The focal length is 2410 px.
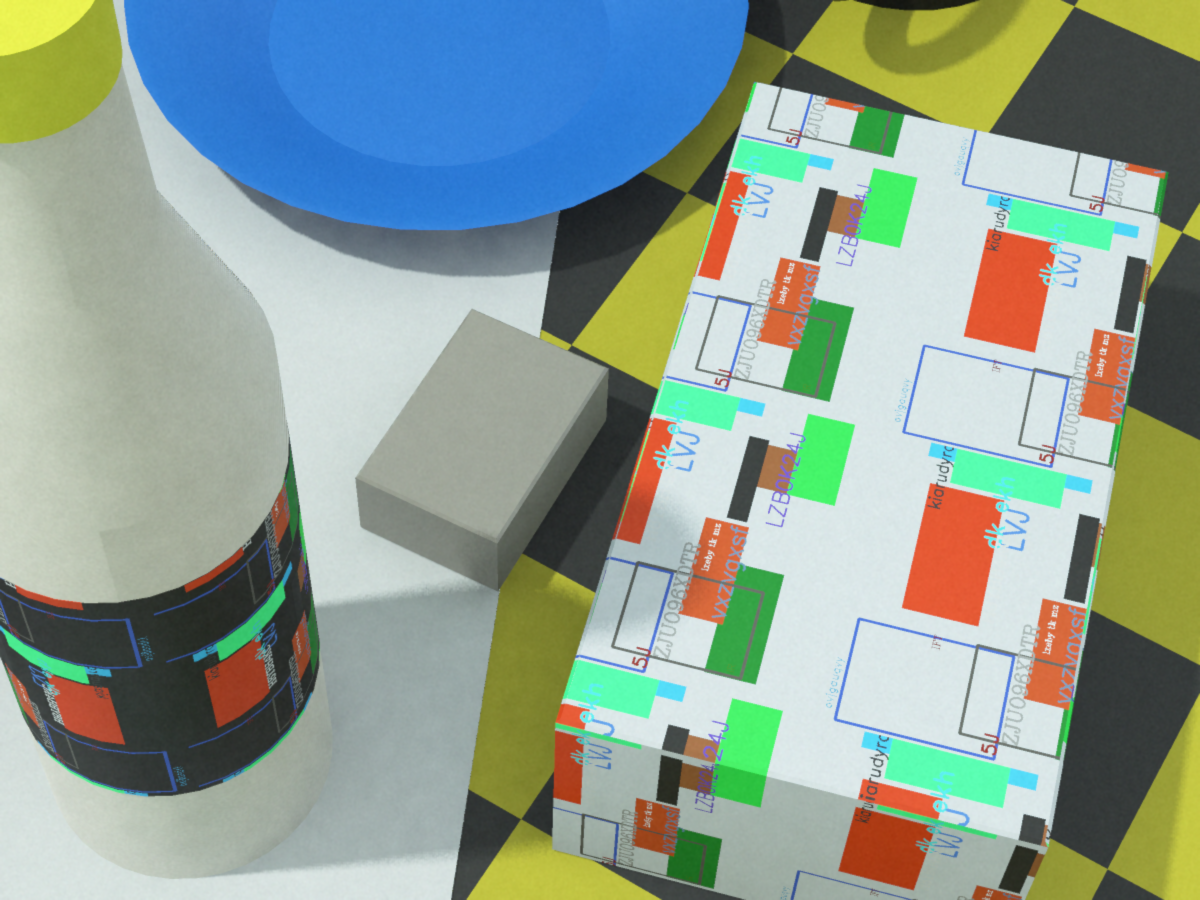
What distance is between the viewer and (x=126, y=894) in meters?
0.494

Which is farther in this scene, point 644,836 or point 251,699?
point 644,836

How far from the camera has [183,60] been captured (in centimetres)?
59.6

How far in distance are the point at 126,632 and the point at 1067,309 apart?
0.700ft

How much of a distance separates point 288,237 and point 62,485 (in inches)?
8.69

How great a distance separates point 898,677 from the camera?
18.06 inches

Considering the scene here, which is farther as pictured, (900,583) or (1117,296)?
(1117,296)

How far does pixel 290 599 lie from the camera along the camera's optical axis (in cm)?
43.9

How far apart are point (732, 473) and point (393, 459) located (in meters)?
0.084

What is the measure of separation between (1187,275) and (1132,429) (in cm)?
4.9

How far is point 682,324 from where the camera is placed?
1.650ft

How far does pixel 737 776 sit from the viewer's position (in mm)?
451

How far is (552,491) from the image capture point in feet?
1.778

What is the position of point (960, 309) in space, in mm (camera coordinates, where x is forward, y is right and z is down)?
(507, 76, -30)

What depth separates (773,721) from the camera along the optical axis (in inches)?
17.84

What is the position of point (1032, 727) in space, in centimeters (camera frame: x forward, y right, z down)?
(45.4, 8.1, 5.2)

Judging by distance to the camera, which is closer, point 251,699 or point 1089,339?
point 251,699
